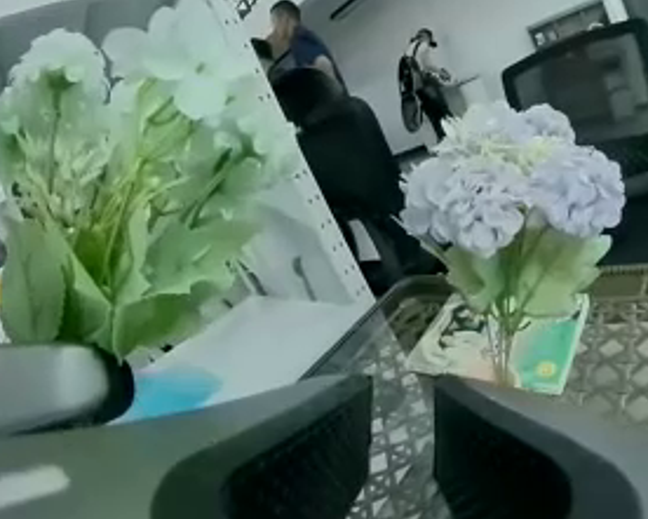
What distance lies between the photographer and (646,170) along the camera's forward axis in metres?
0.685

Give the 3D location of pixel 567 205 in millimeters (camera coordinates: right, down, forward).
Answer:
(101, -20, 125)

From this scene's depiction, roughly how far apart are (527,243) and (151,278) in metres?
0.173

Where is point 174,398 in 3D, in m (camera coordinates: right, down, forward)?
(-0.310, 0.285, 0.723)

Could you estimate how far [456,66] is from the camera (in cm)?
339.9

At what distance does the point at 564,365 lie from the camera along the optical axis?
1.055 feet

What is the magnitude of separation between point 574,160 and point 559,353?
29.9 cm

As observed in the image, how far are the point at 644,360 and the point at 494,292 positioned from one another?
0.854ft

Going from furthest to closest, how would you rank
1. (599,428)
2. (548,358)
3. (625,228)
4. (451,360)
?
1. (625,228)
2. (451,360)
3. (548,358)
4. (599,428)

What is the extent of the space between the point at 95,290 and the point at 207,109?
79 mm

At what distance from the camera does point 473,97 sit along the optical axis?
332.9 cm

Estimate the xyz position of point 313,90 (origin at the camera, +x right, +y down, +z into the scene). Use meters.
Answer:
(-0.045, -0.489, 0.970)

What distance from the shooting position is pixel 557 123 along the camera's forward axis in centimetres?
17.2

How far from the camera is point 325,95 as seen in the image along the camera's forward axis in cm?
96.5

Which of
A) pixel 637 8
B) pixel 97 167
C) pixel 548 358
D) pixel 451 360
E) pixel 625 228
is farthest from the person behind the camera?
pixel 637 8

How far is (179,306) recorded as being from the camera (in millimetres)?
143

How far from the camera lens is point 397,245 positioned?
1154 mm

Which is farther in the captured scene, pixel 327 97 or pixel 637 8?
pixel 637 8

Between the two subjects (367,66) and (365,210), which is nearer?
(365,210)

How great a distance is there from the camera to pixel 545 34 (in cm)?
263.3

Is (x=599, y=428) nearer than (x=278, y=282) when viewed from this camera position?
Yes

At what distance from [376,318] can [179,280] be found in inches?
21.59

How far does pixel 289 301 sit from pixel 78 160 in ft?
3.096
